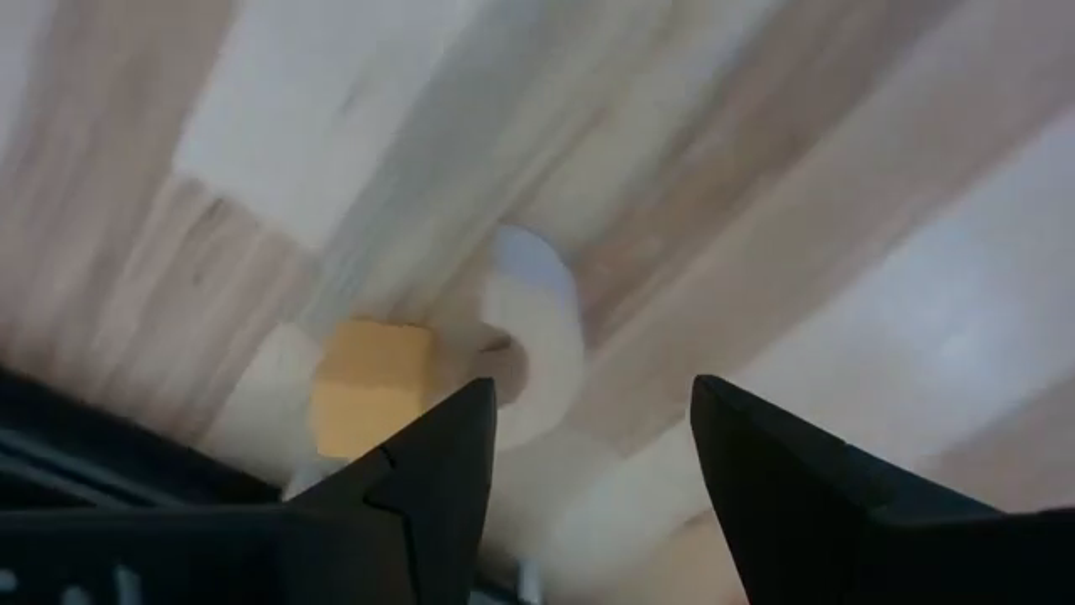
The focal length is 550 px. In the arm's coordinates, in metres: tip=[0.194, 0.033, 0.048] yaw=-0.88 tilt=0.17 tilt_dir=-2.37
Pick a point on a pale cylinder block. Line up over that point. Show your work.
Pale cylinder block: at (536, 330)
Where the gripper would land: (575, 276)
Offset right in the image ≈ -0.011 m
Offset up in the image ≈ -0.009 m
Image right, in the arm's axes = (cos(yaw), sin(yaw)) = (cos(-0.88), sin(-0.88)) = (0.637, -0.771)
Image up, in the arm's axes = (-sin(yaw), cos(yaw)) = (0.771, 0.637)
Move = offset right · image right + offset up · image up = -0.011 · (0.637, -0.771) + (-0.009) · (0.771, 0.637) = (-0.014, 0.003) m
New position = tip + move = (0.194, 0.033) + (-0.014, 0.003) = (0.180, 0.036) m
Distance to move = √((-0.014)² + 0.003²) = 0.014 m
Lined up before the move (within 0.02 m)? 0.014 < 0.02, so yes
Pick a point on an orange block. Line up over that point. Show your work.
Orange block: at (372, 387)
Where the gripper would land: (575, 276)
Offset right in the image ≈ -0.058 m
Offset up in the image ≈ -0.023 m
Image right, in the arm's axes = (cos(yaw), sin(yaw)) = (cos(-0.88), sin(-0.88)) = (0.637, -0.771)
Image up, in the arm's axes = (-sin(yaw), cos(yaw)) = (0.771, 0.637)
Move = offset right · image right + offset up · image up = -0.058 · (0.637, -0.771) + (-0.023) · (0.771, 0.637) = (-0.055, 0.030) m
New position = tip + move = (0.194, 0.033) + (-0.055, 0.030) = (0.139, 0.063) m
Distance to move = √((-0.055)² + 0.030²) = 0.063 m
Lined up before the move (within 0.02 m)? 0.063 ≥ 0.02, so no
